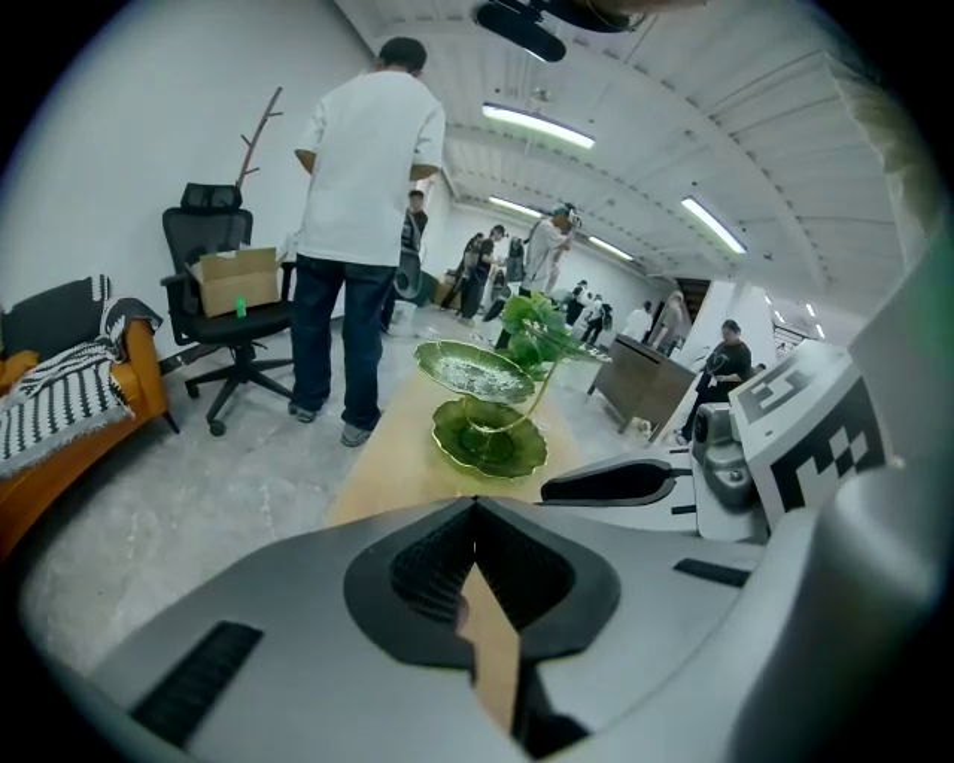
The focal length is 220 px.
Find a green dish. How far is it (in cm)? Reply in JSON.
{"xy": [512, 453], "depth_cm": 45.8}
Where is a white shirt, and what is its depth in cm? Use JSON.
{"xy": [362, 200], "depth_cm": 50.9}
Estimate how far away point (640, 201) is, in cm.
243.8
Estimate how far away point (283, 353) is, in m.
1.301
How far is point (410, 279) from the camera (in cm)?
192.3
